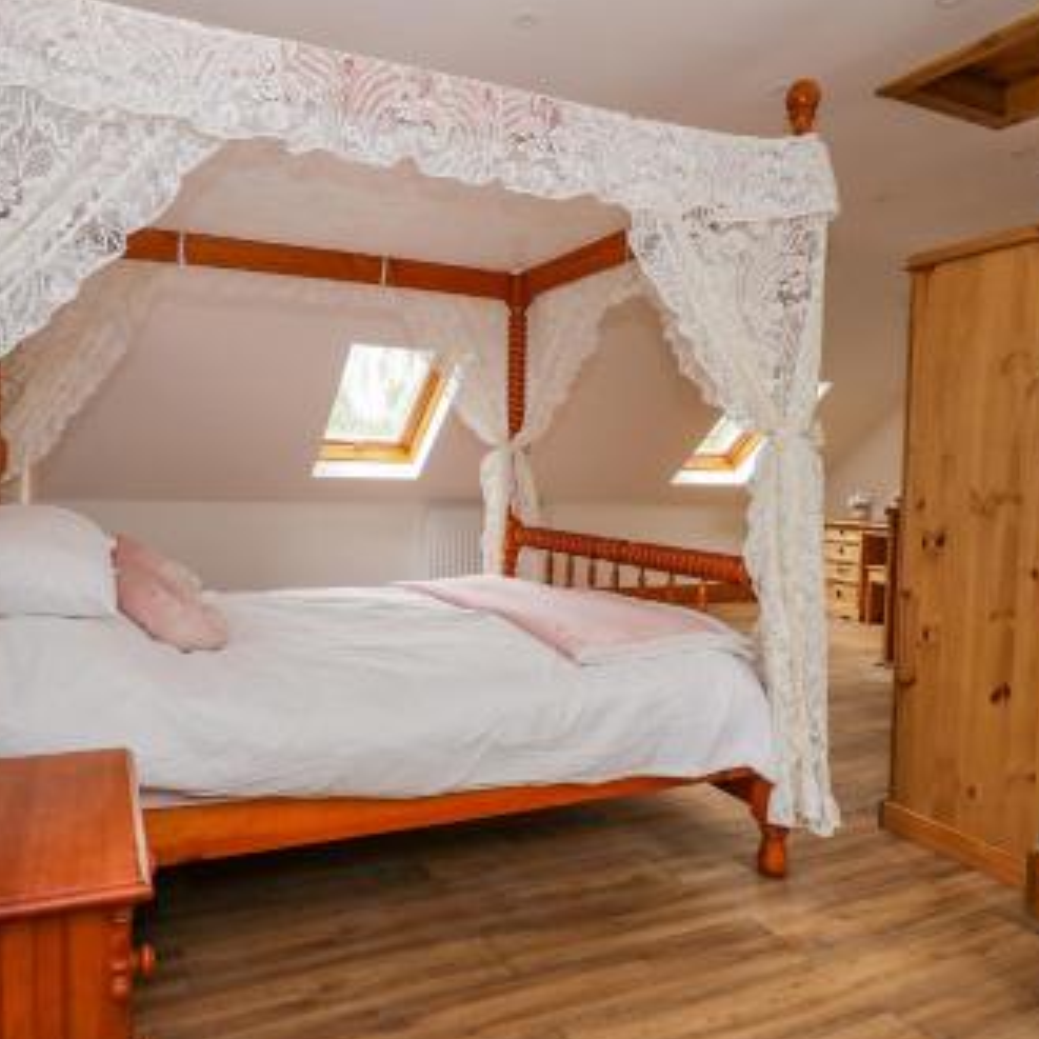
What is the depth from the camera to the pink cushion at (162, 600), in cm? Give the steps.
Edges: (113, 570), (228, 637)
Physical size across the view: about 37.4 cm
Size in the image = sqrt((228 - 113)^2 + (637 - 570)^2) = 133 px
Focal length: about 860 px
Depth = focal length * physical size / size in the image = 860 * 37.4 / 133 = 241.8 cm
